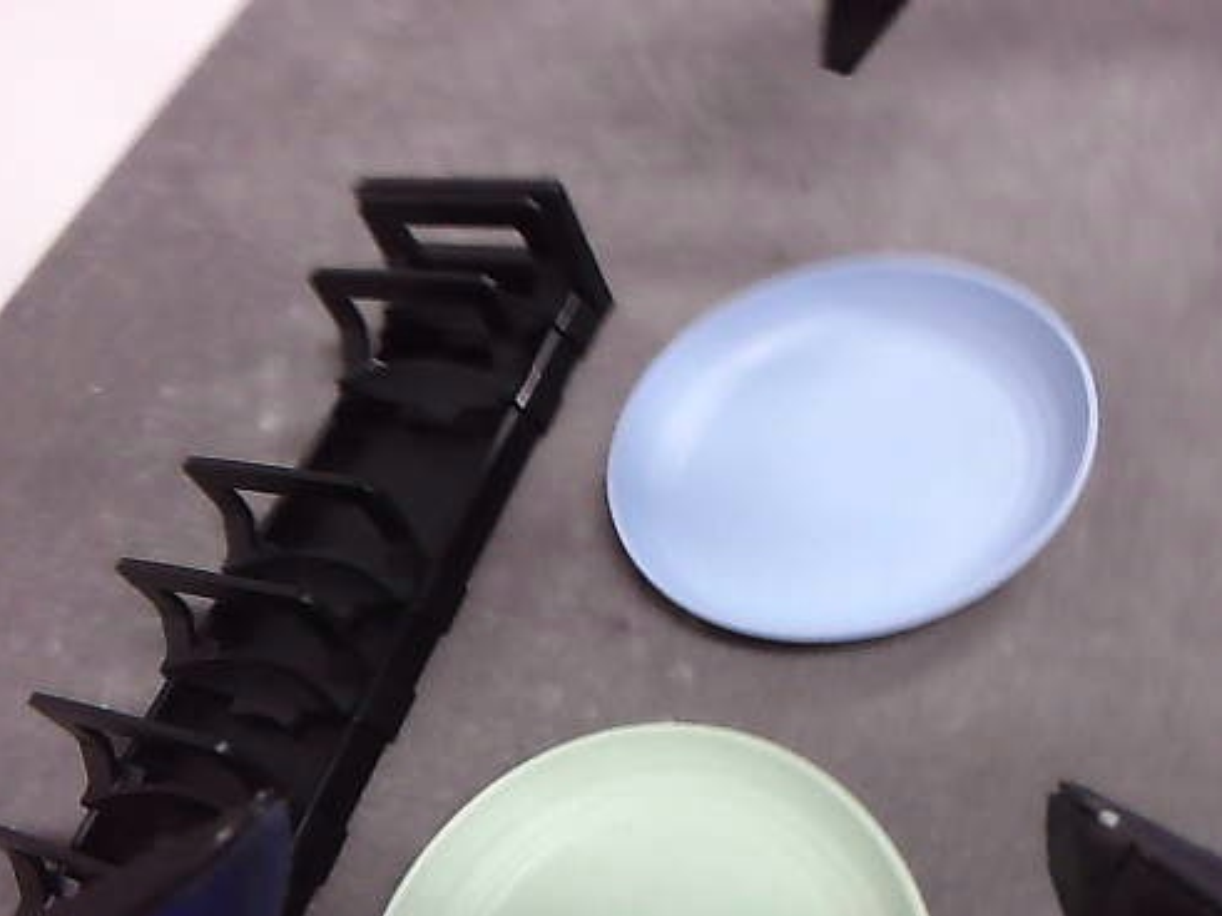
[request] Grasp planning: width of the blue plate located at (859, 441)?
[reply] 0.202 meters.
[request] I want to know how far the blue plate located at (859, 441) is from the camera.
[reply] 0.487 meters.
